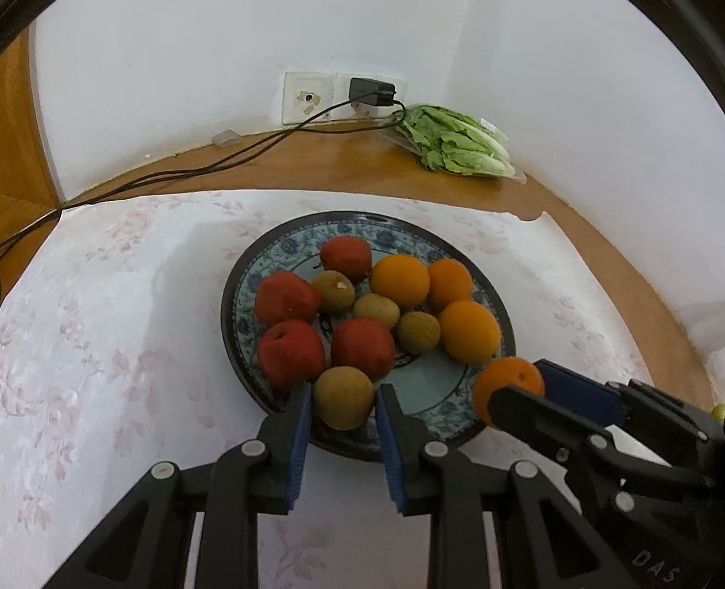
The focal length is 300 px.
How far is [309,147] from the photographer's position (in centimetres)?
36.3

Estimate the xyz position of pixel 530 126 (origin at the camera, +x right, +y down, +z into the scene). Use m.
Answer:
(0.354, -0.351, 0.482)

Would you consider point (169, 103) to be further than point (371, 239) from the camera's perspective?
Yes

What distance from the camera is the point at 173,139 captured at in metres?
0.294

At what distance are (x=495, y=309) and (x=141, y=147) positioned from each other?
0.419 metres

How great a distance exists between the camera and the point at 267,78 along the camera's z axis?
32.6 centimetres

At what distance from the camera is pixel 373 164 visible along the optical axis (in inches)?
14.06

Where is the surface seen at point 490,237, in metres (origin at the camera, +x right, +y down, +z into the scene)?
(0.132, -0.060, 0.287)

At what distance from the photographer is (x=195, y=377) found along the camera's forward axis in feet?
0.437

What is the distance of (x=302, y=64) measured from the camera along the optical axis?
13.43 inches

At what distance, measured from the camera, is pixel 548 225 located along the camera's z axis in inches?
13.39

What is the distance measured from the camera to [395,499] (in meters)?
0.070

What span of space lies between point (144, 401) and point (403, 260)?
0.164 m

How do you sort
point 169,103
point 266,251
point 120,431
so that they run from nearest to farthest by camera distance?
point 120,431 < point 266,251 < point 169,103

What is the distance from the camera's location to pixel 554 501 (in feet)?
0.163

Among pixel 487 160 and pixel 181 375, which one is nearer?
pixel 181 375

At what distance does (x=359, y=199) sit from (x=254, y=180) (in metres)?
0.111

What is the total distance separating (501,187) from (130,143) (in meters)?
0.527

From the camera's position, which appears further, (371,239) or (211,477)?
(371,239)

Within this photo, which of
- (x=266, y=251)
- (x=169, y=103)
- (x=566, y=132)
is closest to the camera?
(x=266, y=251)

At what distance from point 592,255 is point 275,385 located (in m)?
0.481

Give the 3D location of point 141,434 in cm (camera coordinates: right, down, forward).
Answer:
(-10.7, 6.7, 10.4)

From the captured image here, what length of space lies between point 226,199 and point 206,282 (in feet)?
0.376
